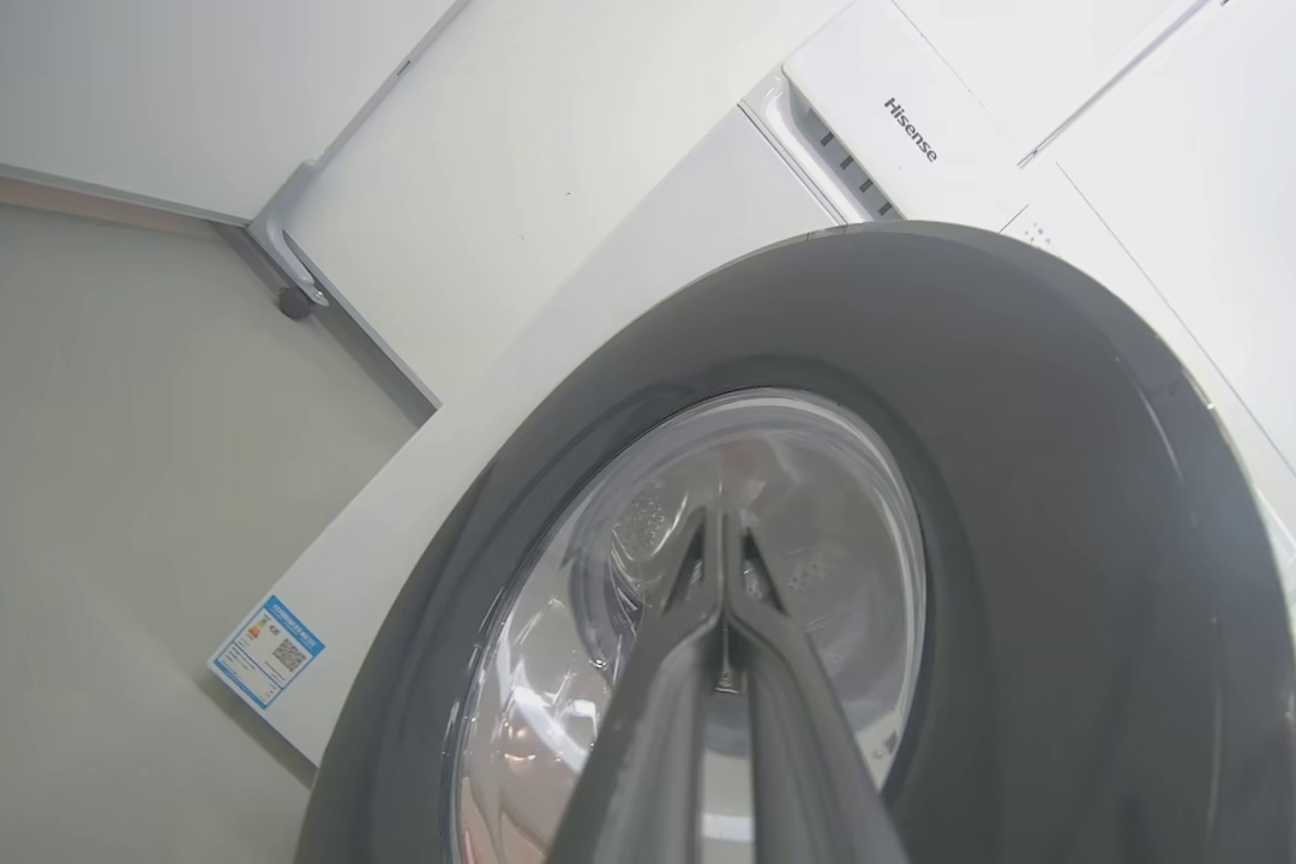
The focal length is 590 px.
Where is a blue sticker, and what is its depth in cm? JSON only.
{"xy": [265, 651], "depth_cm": 46.8}
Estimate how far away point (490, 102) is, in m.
0.86
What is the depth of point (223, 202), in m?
0.87
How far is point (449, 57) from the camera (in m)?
0.85
